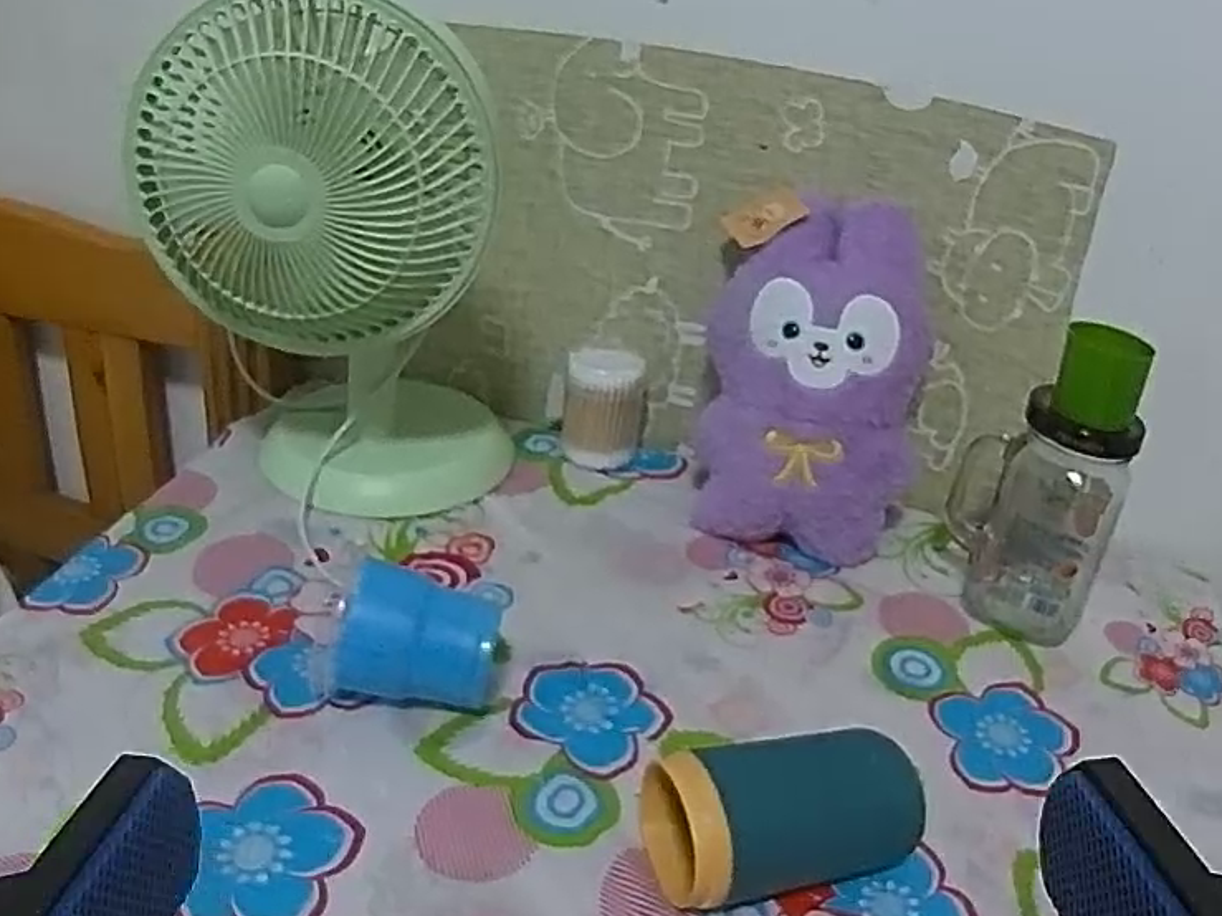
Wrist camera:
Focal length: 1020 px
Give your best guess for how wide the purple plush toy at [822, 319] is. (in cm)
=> 12.9 centimeters
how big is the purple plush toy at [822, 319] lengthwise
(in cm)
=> 21.2 centimeters
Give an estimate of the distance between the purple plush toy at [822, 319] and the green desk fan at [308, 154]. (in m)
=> 0.312 meters
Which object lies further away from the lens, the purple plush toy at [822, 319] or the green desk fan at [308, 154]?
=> The purple plush toy
